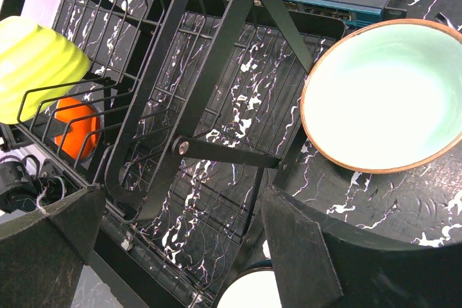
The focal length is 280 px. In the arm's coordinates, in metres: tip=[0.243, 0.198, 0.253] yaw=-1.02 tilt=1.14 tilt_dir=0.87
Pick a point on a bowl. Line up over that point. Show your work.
Bowl: pixel (384, 95)
Going straight down, the gripper lands at: (294, 196)
Gap right in the picture ~ 0.101 m
Gap up in the picture ~ 0.075 m
Picture right, in the arm's axes = (cos(yaw), sin(yaw)) = (cos(-1.02), sin(-1.02)) = (0.523, -0.852)
Picture up, in the arm's axes = (-sin(yaw), cos(yaw)) = (0.852, 0.523)
Move = gap right * picture right + gap up * picture up = 0.101 * (0.523, -0.852) + 0.075 * (0.852, 0.523) = (0.117, -0.047) m
New position = tip + move = (0.243, 0.198) + (0.117, -0.047) = (0.360, 0.151) m
Distance to move = sqrt(0.117**2 + (-0.047)**2) = 0.126 m
Lined up already (within 0.02 m)? 0.126 >= 0.02, so no
